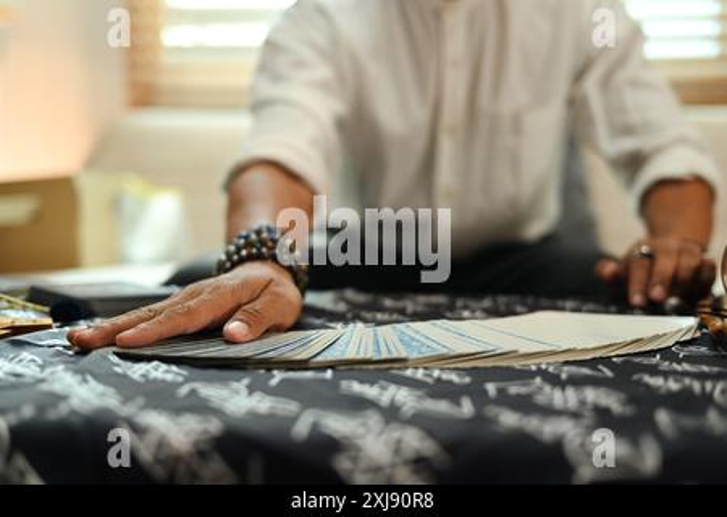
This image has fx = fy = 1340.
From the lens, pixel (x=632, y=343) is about 1171 mm away.
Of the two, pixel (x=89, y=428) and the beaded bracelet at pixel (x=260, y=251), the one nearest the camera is pixel (x=89, y=428).
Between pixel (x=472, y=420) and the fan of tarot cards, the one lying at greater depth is the fan of tarot cards.
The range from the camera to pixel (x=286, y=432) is 975 mm.
